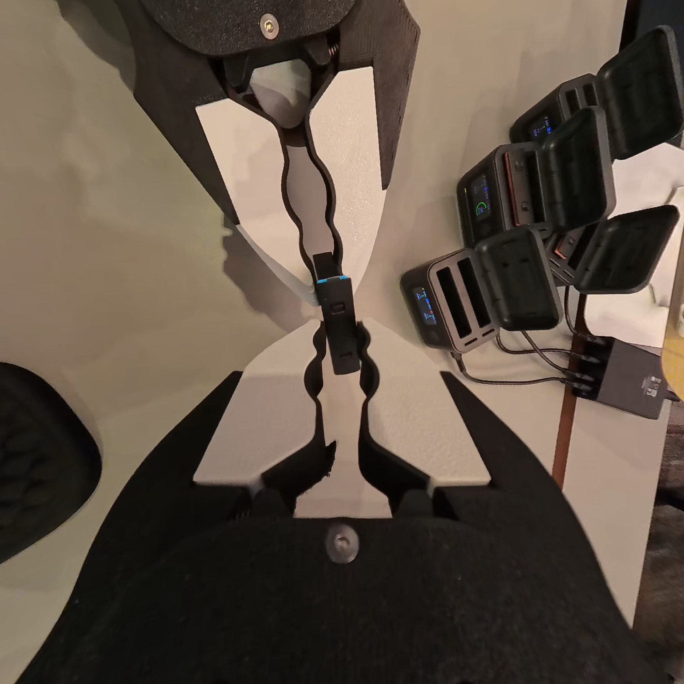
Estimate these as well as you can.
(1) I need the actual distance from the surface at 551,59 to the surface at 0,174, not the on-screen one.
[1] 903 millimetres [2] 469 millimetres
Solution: 2
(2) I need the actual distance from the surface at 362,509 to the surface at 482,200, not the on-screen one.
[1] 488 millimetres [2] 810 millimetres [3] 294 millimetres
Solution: 3
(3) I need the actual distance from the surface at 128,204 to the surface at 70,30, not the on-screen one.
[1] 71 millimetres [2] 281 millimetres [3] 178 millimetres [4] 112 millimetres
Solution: 4
